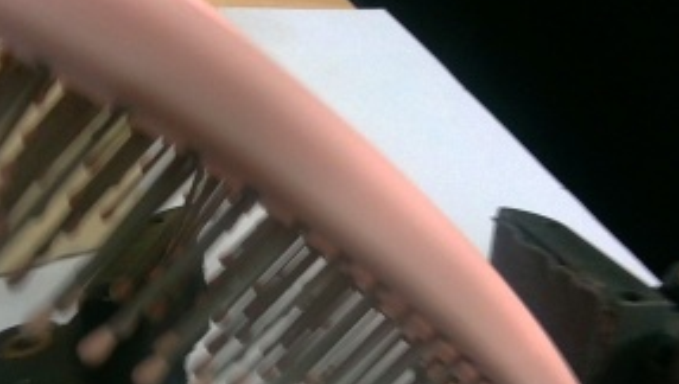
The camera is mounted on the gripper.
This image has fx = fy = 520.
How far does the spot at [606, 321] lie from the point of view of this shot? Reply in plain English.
From the lens, the spot at [606, 321] is about 12.3 centimetres away.
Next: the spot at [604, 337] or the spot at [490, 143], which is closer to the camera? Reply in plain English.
Looking at the spot at [604, 337] and the spot at [490, 143], what sits nearer the lens is the spot at [604, 337].
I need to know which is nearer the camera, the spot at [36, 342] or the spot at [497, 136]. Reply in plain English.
Of the spot at [36, 342] and the spot at [497, 136], the one in front from the camera's view is the spot at [36, 342].
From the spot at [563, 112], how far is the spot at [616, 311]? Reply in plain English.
The Euclidean distance from the spot at [563, 112] to the spot at [616, 311] measures 83.9 centimetres.
